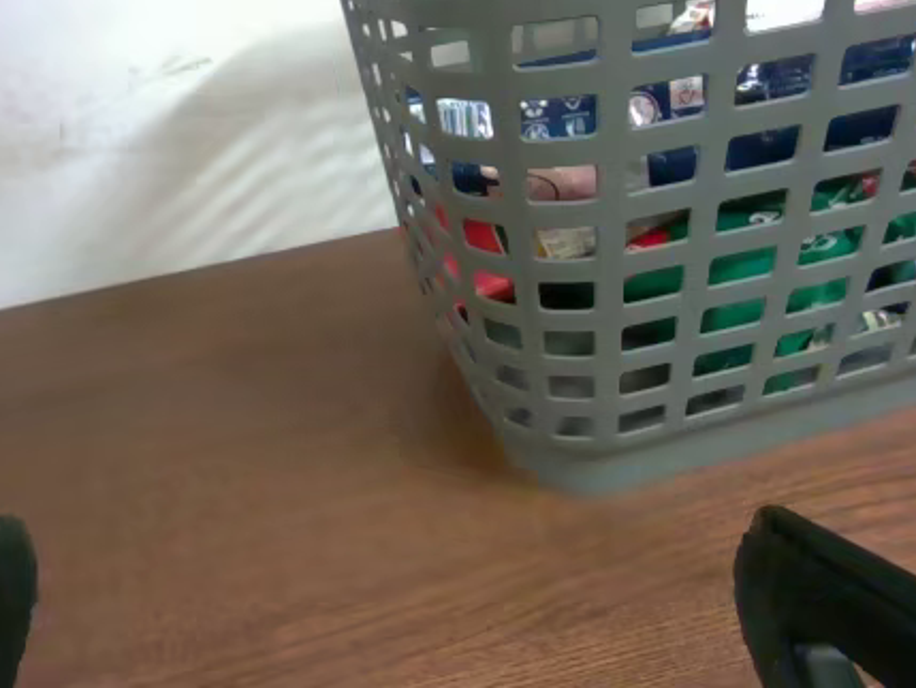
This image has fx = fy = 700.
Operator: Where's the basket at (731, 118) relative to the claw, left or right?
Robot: Hmm, right.
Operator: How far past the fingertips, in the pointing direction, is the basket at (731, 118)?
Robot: Around 15.2 cm to go.
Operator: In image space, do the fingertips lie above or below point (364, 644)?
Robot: In the image, the fingertips are above point (364, 644).
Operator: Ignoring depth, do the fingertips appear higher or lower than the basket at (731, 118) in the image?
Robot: The fingertips are lower in the image.
